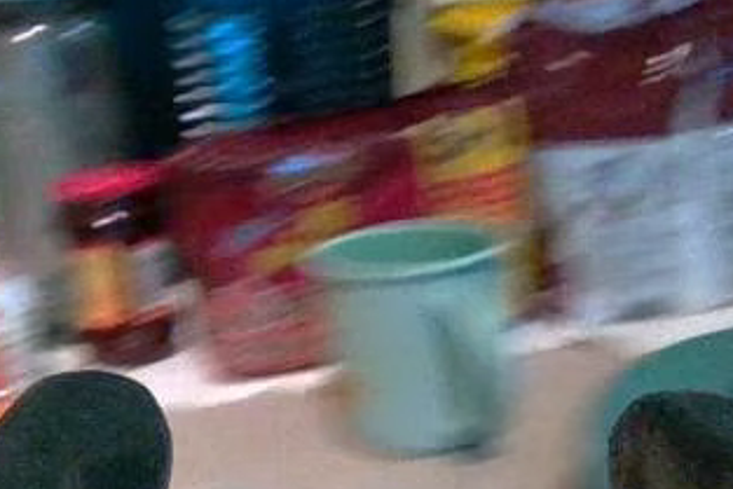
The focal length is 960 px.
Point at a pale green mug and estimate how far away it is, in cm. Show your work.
Location: (415, 291)
Opposite edges: (335, 345), (503, 331)
Size in pixels = √((503 - 335)² + (345 - 331)²) = 169 px
Real size ≈ 6.6 cm
Depth = focal length · real size / size in pixels = 960 · 6.6 / 169 = 37.5 cm
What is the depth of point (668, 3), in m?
0.469
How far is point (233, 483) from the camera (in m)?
0.380
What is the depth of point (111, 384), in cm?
9.3
